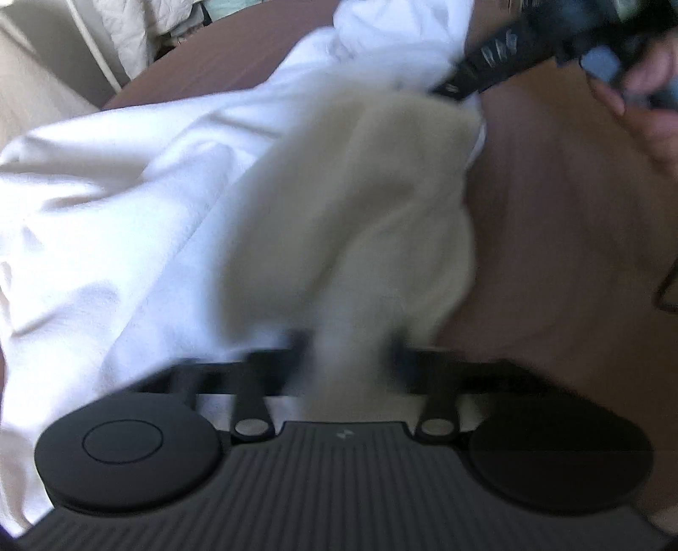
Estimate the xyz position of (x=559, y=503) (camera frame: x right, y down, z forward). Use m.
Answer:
(0.037, 0.039, 0.035)

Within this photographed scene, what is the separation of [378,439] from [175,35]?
1285mm

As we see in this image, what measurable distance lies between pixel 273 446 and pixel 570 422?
0.067m

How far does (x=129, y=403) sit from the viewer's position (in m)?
0.062

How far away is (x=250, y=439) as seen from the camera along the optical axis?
0.061 m

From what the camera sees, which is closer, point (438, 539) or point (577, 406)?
point (438, 539)

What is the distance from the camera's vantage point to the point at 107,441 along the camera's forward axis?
0.156ft

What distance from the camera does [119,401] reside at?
2.41 inches

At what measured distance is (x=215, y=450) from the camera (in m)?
0.053

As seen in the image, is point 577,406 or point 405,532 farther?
point 577,406

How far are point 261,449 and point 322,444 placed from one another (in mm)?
13

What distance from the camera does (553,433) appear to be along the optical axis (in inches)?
2.06

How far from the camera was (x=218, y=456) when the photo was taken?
0.172 ft

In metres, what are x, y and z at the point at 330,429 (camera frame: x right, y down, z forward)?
(-0.003, 0.032, 0.063)

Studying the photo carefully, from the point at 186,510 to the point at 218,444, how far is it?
18 mm

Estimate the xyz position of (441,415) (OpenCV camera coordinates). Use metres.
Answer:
(0.023, 0.031, 0.067)

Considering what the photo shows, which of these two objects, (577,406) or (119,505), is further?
(577,406)

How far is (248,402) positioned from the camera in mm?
73

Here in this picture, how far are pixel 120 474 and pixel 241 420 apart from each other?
0.032 metres

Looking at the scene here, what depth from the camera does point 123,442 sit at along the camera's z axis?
4.9 cm

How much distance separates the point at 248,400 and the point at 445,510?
5.3cm
